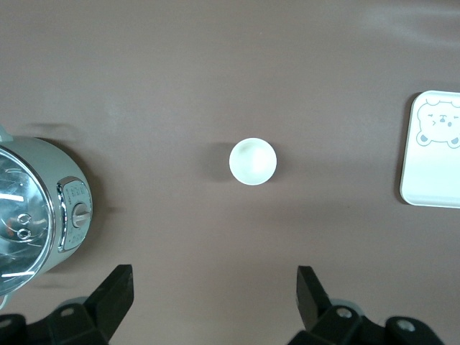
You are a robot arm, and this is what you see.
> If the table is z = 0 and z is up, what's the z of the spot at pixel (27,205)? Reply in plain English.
Its height is 0.060 meters.
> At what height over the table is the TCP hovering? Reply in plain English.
The drop is 0.381 meters.
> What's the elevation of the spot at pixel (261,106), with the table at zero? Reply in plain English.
Its height is 0.000 meters.
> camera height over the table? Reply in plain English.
The camera is at 0.538 meters.
